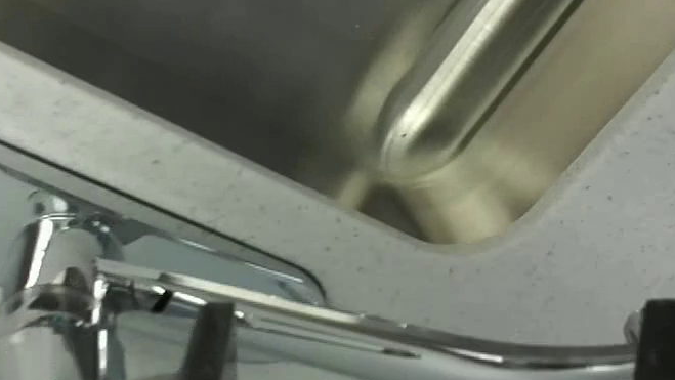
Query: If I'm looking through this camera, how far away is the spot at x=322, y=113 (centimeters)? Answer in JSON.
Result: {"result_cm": 47.3}
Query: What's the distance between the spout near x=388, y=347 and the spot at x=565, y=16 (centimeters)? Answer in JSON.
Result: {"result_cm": 25.9}
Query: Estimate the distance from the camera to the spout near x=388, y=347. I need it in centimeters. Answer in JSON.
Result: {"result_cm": 23.7}
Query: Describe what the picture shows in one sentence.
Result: A close, tilted view looks down on a stainless steel sink set in a pale speckled countertop, with a shiny chrome faucet along the bottom and dark gripper tips at the lower edge.
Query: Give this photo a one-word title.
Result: Sink
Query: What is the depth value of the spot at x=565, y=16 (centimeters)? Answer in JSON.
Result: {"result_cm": 42.3}
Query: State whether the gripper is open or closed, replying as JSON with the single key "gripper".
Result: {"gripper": "open"}
